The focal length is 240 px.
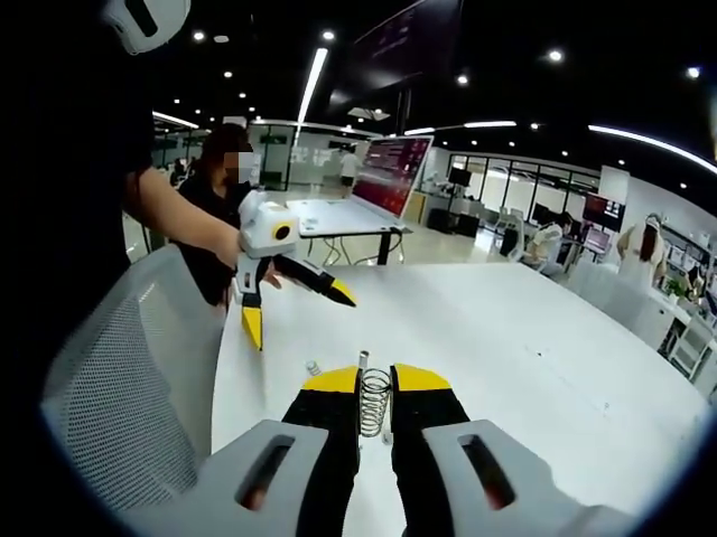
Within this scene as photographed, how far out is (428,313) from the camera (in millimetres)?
510

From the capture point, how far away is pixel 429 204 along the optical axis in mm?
4954

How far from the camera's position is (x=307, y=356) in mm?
342

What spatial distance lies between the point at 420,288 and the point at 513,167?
5.989 meters

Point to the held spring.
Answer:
[375,404]

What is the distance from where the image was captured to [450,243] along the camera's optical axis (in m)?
4.372

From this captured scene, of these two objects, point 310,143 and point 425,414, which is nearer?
point 425,414

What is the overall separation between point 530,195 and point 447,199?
2.246 m

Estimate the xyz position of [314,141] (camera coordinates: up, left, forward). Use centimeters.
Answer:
(292.5, 129.4, 506.8)

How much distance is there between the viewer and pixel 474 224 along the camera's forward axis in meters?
4.980

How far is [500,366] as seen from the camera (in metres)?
0.358

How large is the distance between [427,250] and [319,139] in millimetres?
3711

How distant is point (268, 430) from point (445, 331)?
451 millimetres

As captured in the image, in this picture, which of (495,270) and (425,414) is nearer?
(425,414)

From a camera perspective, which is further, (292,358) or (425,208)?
(425,208)

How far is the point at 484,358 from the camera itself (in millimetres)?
378

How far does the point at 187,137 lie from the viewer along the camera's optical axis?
3767 millimetres

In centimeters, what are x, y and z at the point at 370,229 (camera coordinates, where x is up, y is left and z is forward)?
(7.9, -0.4, 55.0)
